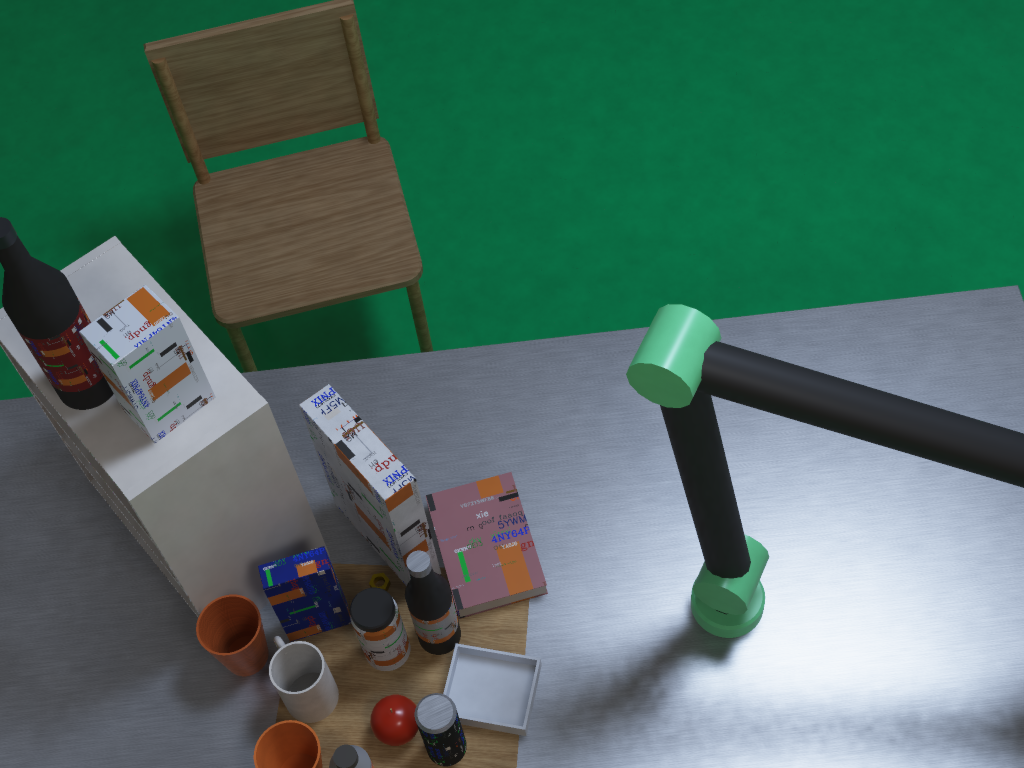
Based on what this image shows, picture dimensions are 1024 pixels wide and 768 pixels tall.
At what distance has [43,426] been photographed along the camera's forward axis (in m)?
2.245

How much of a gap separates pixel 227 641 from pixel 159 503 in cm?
36.0

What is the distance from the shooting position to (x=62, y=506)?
216.3 cm

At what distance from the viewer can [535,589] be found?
2.007m

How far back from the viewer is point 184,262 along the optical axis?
3612 millimetres

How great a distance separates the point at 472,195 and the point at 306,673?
6.246 feet

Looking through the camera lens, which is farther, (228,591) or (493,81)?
(493,81)

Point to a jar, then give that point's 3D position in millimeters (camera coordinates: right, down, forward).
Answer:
[380, 629], at (-170, 318, 1866)

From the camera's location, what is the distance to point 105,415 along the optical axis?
1.743 meters

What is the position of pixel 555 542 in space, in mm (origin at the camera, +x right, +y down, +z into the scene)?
(62, 228, 2069)

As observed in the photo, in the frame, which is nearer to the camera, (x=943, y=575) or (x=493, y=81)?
(x=943, y=575)

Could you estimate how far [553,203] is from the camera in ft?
11.899

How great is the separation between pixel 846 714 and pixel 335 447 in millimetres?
758

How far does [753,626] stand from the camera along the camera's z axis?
1.962 metres

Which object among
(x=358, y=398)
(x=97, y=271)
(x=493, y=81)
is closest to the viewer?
(x=97, y=271)

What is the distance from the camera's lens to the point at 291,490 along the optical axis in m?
1.898

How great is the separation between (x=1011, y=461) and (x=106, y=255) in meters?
1.146

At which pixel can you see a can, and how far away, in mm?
(440, 729), 1790 mm

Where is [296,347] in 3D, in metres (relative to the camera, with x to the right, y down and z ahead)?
(-0.515, -0.087, 3.443)
